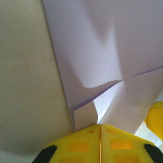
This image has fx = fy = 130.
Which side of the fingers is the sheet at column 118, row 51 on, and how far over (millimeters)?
Roughly 11 millimeters right for the sheet at column 118, row 51.
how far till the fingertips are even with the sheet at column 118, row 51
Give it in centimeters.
1.7 centimeters or so.
